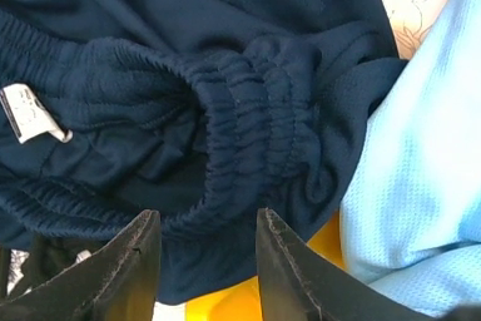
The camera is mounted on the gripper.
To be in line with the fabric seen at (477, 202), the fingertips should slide 9.6 centimetres right.
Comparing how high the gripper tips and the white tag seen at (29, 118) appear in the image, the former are lower.
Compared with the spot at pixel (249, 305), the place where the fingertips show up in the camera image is higher.
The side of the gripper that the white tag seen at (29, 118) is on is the left.
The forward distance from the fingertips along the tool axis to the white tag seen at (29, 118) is 10.2 centimetres.
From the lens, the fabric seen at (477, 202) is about 17.5 centimetres away.
